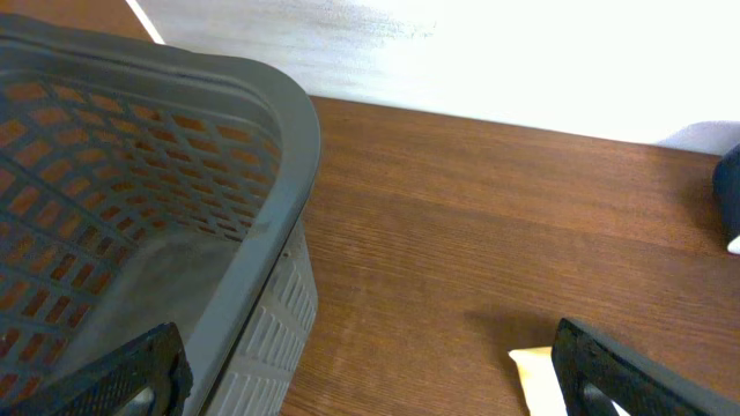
The arm's lateral step to align the jaws with the grey basket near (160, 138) is 170 millimeters to the left.
